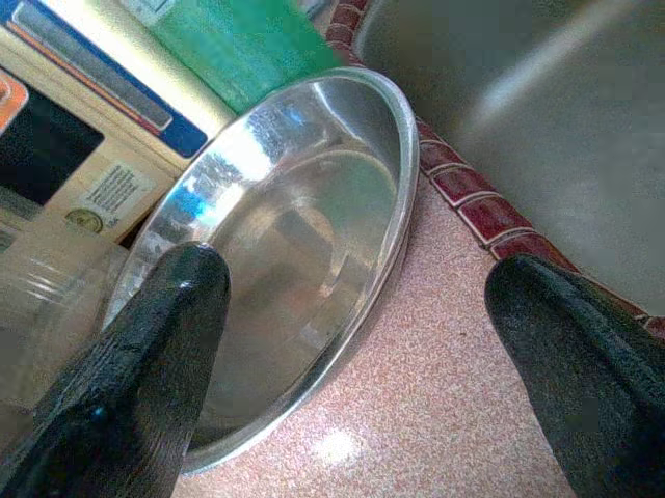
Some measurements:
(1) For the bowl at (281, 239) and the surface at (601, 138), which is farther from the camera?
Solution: surface at (601, 138)
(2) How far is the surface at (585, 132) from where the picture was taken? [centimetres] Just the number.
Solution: 29.0
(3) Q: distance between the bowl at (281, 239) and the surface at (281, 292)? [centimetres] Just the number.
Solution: 2.9
